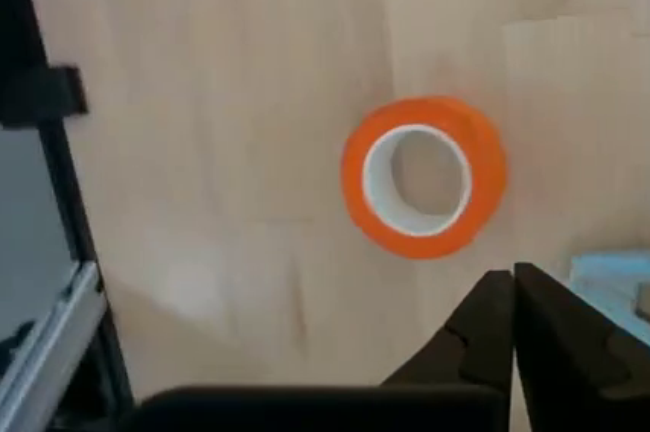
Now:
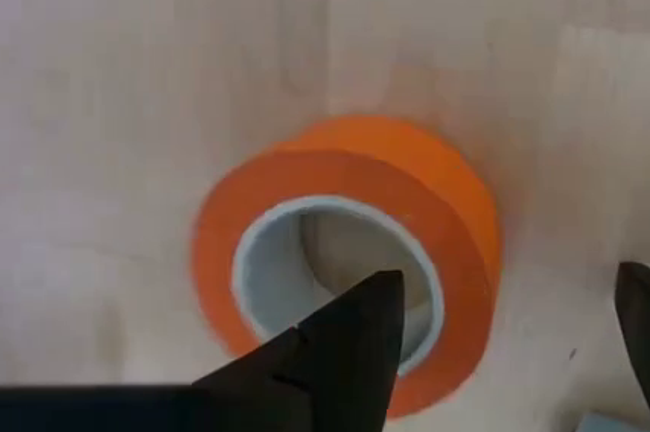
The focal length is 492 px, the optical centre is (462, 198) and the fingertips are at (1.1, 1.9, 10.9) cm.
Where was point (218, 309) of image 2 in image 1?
[356, 206]
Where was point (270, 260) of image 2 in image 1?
[380, 179]
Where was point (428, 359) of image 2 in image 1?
[464, 213]
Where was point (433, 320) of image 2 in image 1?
[464, 191]
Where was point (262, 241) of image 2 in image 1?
[376, 157]
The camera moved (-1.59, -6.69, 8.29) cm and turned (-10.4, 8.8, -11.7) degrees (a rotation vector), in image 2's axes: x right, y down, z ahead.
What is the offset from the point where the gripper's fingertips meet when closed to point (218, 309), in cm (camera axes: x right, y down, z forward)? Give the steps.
Same point in image 1: (356, 206)
Lens distortion: small
Corrected for the turn = (356, 206) rotated by (10.4, -8.8, 11.7) degrees = (281, 83)
Parallax in y = 83 − 309 = -226 px
Pixels from centre = 83 − 198 = -115 px
Depth = (focal length × move down − pixels from centre × move ahead) ÷ parallax = (492 × (-6.69) − (-115) × 8.29) ÷ (-226) = (-3291.48 − (-953.35)) ÷ (-226) = -2338.13 ÷ (-226) = 10.3 cm
Right of the camera = (x − centre x) × depth ÷ focal length = (218 − 462) × 10.3 ÷ 492 = -5.1 cm
Down from the camera = (y − centre y) × depth ÷ focal length = (309 − 198) × 10.3 ÷ 492 = 2.3 cm
From the fingertips = (right, down, depth) − fingertips = (-5.1, 2.3, 10.3) − (1.1, 1.9, 10.9) = (-6.2, 0.4, -0.6) cm
Between the fingers? no
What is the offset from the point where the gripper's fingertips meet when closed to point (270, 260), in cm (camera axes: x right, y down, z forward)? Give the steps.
Same point in image 1: (380, 179)
Lens distortion: small
Corrected for the turn = (380, 179) rotated by (10.4, -8.8, 11.7) degrees = (312, 60)
Parallax in y = 60 − 260 = -200 px
Pixels from centre = 60 − 198 = -138 px
Depth = (focal length × move down − pixels from centre × move ahead) ÷ parallax = (492 × (-6.69) − (-138) × 8.29) ÷ (-200) = (-3291.48 − (-1144.02)) ÷ (-200) = -2147.46 ÷ (-200) = 10.7 cm
Right of the camera = (x − centre x) × depth ÷ focal length = (270 − 462) × 10.7 ÷ 492 = -4.2 cm
Down from the camera = (y − centre y) × depth ÷ focal length = (260 − 198) × 10.7 ÷ 492 = 1.3 cm
From the fingertips = (right, down, depth) − fingertips = (-4.2, 1.3, 10.7) − (1.1, 1.9, 10.9) = (-5.3, -0.6, -0.2) cm
Between the fingers? no
